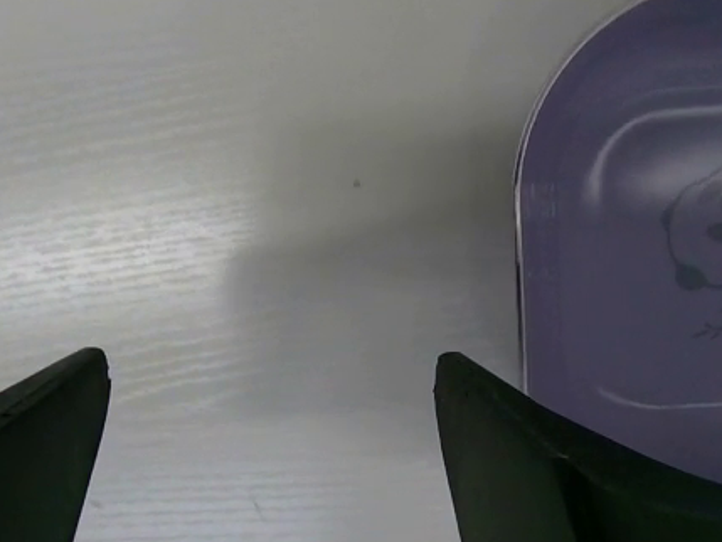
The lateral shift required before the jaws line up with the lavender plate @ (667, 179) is 4 in to the right.
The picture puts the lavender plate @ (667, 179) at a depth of 7 in.
